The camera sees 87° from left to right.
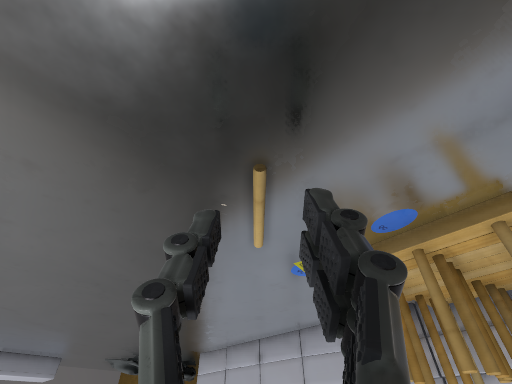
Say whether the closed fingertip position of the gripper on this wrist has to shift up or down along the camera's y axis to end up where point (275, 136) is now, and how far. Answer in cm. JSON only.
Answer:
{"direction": "up", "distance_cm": 5.5}

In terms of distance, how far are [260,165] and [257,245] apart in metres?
0.10

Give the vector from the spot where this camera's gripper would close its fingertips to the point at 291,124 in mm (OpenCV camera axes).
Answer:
(18, -60, 13)

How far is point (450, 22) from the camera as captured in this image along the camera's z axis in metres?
0.12

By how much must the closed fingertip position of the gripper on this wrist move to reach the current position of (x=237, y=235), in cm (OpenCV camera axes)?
(-2.0, 1.9, 10.6)

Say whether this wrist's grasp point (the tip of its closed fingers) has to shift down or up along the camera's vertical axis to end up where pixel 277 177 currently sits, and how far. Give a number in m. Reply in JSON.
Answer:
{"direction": "up", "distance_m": 0.032}

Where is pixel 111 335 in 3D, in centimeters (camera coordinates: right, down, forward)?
(-28.4, 28.2, 53.4)

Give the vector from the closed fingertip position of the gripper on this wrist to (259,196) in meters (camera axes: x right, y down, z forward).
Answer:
(0.000, -0.018, 0.049)

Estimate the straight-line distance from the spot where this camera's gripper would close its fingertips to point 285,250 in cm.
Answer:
13.7

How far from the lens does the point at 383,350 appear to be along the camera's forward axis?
0.205 ft

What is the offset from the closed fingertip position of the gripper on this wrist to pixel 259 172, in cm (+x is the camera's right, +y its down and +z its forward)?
(-0.1, -3.4, 3.1)

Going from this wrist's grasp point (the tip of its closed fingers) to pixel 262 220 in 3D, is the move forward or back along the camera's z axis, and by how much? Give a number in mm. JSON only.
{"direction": "forward", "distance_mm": 74}

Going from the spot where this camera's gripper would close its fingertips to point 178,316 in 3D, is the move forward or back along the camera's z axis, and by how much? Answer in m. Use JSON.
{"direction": "back", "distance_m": 0.046}

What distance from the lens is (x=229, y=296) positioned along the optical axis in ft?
1.22

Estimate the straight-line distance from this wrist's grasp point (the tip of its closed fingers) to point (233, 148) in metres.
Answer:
0.06

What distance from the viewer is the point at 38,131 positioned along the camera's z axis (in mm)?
160

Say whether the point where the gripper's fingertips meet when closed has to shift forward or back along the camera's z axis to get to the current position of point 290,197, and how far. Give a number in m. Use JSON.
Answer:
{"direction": "forward", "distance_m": 0.064}

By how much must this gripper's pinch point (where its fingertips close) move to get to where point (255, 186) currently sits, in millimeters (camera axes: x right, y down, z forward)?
(-3, -25, 42)
